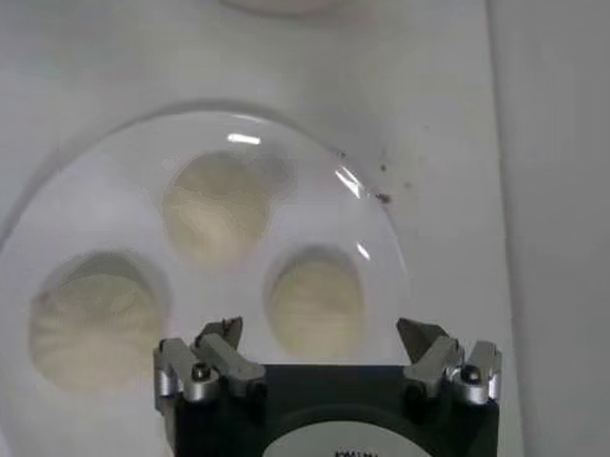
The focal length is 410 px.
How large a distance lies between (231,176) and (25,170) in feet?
0.488

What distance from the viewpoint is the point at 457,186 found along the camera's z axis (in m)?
0.425

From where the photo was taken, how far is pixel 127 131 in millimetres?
292

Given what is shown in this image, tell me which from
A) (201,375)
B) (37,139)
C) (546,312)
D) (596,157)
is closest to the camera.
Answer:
(201,375)

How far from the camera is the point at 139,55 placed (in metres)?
0.331

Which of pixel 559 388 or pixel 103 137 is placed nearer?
pixel 103 137

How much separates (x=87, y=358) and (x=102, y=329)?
0.018m

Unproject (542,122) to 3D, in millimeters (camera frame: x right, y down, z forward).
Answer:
(252, -113, 431)

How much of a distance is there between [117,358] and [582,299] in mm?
408

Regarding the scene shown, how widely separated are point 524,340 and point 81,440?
16.53 inches

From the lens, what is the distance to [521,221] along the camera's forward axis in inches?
17.47

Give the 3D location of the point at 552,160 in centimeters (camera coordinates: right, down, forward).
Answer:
(25.5, -7.0, 41.9)

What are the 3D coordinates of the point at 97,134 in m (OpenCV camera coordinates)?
(-0.160, -0.072, 0.312)

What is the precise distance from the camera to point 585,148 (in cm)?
38.5

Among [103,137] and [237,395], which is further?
[103,137]

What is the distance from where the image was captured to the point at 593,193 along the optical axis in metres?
0.380

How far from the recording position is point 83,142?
0.308m

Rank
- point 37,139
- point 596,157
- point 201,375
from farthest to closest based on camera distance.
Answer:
point 596,157, point 37,139, point 201,375

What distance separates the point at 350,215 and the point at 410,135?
0.378 ft

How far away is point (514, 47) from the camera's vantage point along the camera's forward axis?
0.464m

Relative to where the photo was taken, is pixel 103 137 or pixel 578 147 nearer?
pixel 103 137

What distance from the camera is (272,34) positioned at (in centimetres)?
37.4

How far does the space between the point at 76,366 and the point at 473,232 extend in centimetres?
37.2
